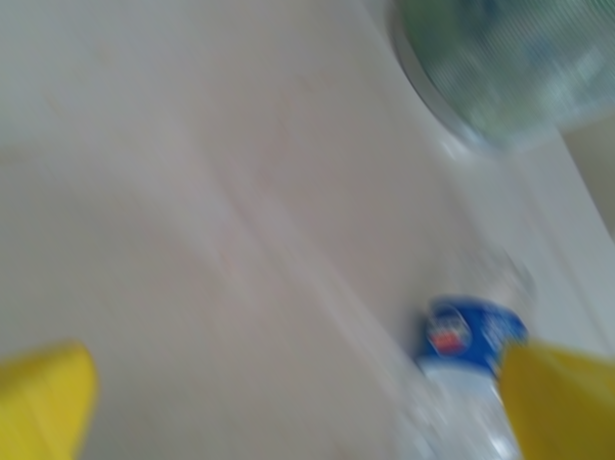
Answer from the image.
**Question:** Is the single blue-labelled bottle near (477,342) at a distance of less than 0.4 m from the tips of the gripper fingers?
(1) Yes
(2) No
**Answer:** 1

